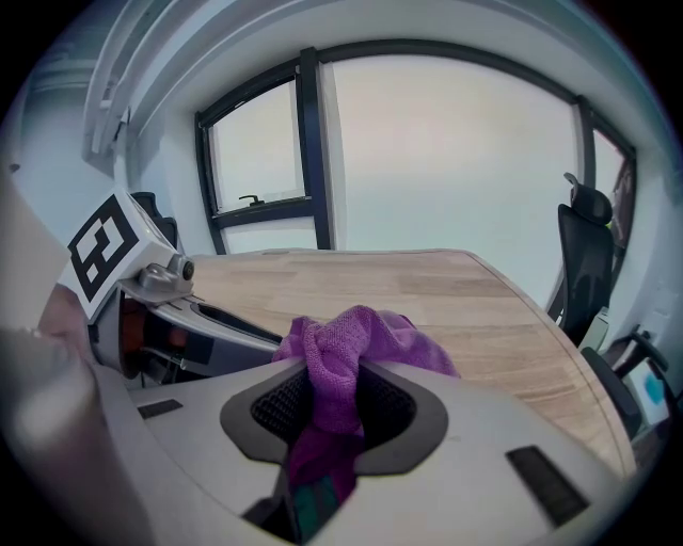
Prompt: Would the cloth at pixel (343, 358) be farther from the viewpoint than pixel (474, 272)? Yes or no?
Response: no

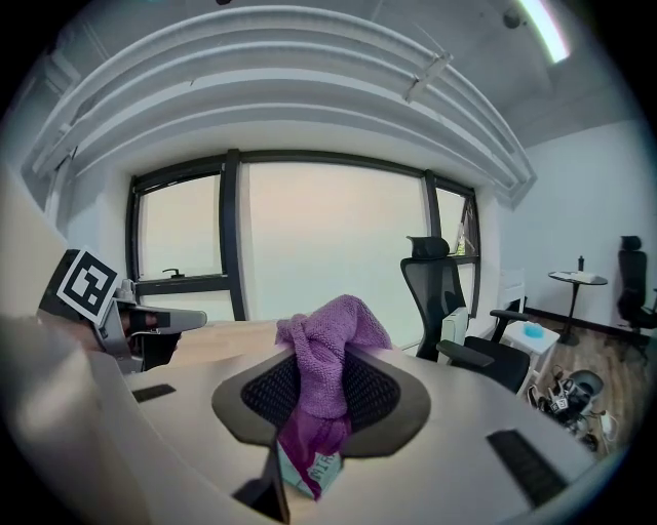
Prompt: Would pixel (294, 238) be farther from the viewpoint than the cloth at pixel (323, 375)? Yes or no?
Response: yes

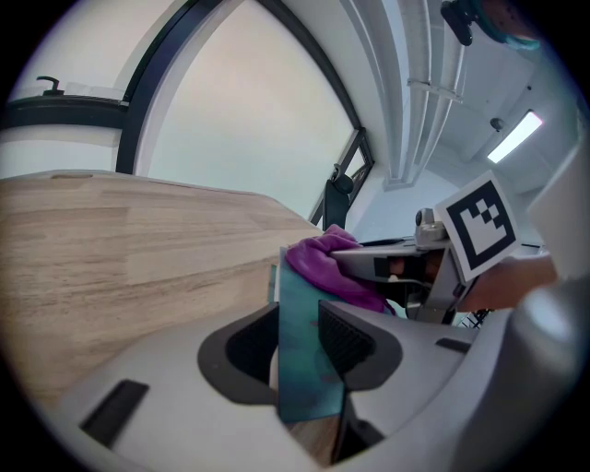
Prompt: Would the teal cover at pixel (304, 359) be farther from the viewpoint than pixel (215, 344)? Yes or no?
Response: yes

